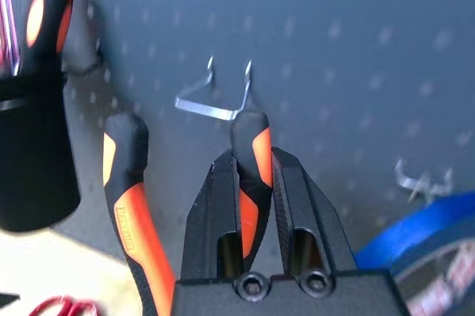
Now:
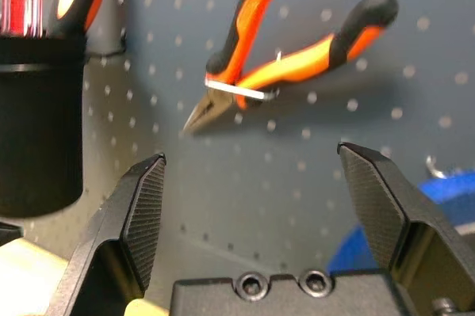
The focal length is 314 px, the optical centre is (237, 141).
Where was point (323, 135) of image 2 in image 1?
[296, 141]
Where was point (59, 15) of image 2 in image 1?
[30, 42]
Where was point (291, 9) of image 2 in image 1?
[255, 21]
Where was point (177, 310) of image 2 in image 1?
on the gripper
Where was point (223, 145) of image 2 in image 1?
[205, 149]
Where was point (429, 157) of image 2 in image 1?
[400, 161]
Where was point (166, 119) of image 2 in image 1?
[151, 125]
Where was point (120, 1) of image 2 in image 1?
[90, 16]
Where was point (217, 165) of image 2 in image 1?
[202, 166]
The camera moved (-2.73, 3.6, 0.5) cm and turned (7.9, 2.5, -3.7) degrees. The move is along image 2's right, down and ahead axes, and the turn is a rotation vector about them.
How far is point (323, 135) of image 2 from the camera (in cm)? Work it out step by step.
Same point in image 1: (296, 141)
Lens distortion: small
Corrected for the turn = (296, 141) rotated by (-7.9, -2.5, 3.7) degrees = (281, 188)
Parallax in y = 188 - 135 = 53 px
Pixels from centre = 188 - 141 = 47 px
Depth = (focal length * move down - pixels from centre * move ahead) / parallax = (314 * 3.6 - 47 * 0.5) / 53 = (1130.4 - 23.5) / 53 = 1106.9 / 53 = 20.9 cm
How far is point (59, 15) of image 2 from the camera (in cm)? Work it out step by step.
Same point in image 1: (30, 42)
Lens distortion: small
Corrected for the turn = (30, 42) rotated by (-7.9, -2.5, 3.7) degrees = (23, 72)
Parallax in y = 72 - 15 = 57 px
Pixels from centre = 72 - 141 = -69 px
Depth = (focal length * move down - pixels from centre * move ahead) / parallax = (314 * 3.6 - (-69) * 0.5) / 57 = (1130.4 - (-34.5)) / 57 = 1164.9 / 57 = 20.4 cm
